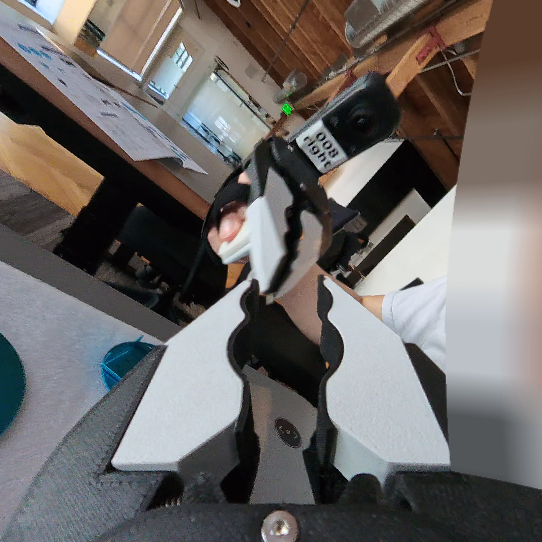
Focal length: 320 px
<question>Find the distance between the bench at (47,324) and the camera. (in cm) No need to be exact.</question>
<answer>Looks like 22 cm.</answer>
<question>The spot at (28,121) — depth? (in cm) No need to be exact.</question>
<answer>Looks like 70 cm.</answer>
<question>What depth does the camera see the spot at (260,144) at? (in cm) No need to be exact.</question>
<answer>25 cm or so.</answer>
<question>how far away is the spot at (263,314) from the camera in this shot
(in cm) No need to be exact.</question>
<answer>Maybe 126 cm.</answer>
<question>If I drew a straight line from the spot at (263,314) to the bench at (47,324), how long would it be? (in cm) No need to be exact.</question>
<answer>Roughly 105 cm.</answer>
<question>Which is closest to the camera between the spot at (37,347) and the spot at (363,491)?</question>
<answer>The spot at (363,491) sits closer.</answer>
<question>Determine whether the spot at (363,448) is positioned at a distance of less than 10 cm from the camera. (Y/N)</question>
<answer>Y.</answer>
